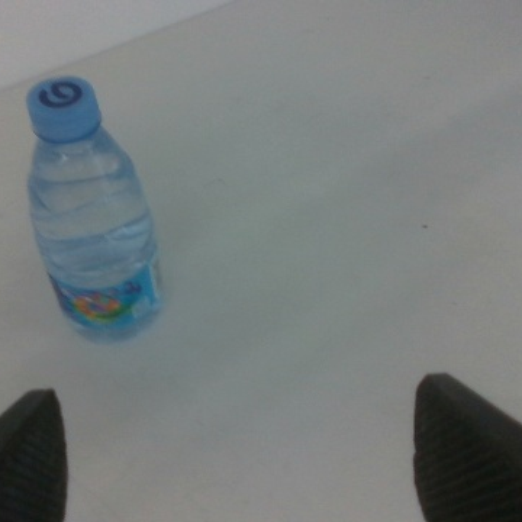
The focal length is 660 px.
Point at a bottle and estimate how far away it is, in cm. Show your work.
Pixel: (93, 218)
Opposite edges: (32, 224), (141, 188)
Span in pixels = √((141 - 32)² + (224 - 188)²) = 115 px
True span ≈ 6.0 cm
Depth = focal length · true span / span in pixels = 660 · 6.0 / 115 = 34.4 cm
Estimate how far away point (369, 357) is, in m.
0.393
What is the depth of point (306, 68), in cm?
60.5
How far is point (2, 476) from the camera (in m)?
0.090
